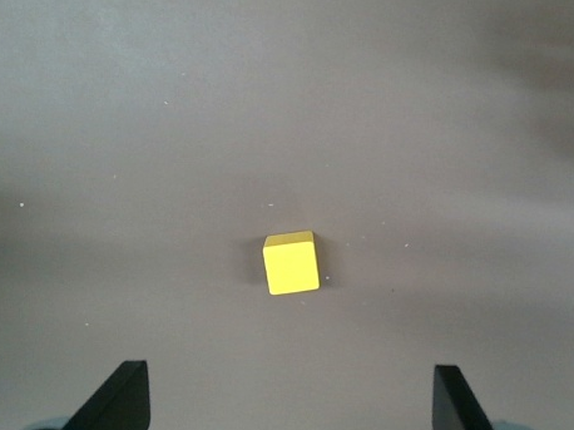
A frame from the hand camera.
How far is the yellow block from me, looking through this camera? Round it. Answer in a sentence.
Its depth is about 0.47 m.

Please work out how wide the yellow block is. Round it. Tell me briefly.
0.05 m, roughly.

